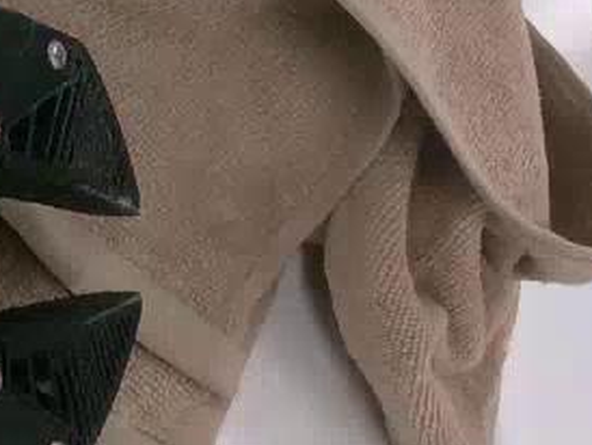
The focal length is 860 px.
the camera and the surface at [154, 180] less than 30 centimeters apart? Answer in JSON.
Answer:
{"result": true}
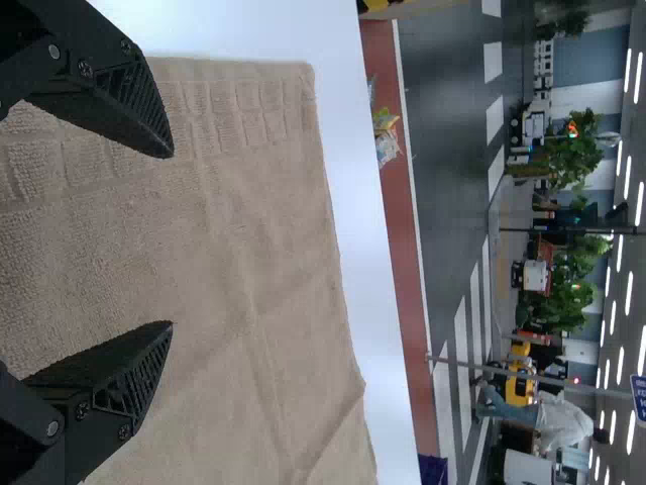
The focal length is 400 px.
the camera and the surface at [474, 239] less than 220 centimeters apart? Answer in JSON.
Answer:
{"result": false}
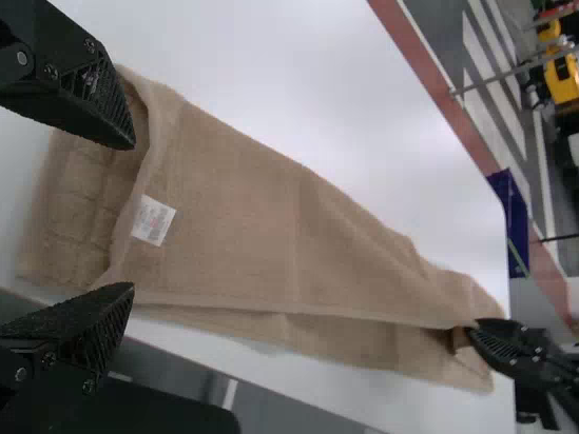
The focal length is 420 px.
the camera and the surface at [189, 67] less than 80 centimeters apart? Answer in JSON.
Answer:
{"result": true}
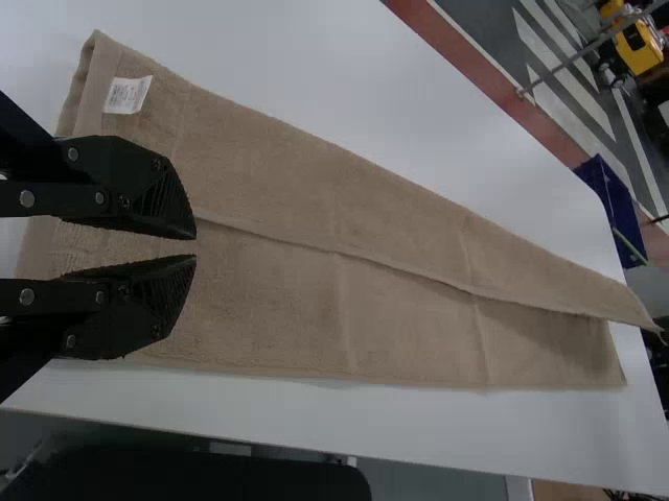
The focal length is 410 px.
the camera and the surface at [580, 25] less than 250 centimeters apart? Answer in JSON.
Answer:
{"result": false}
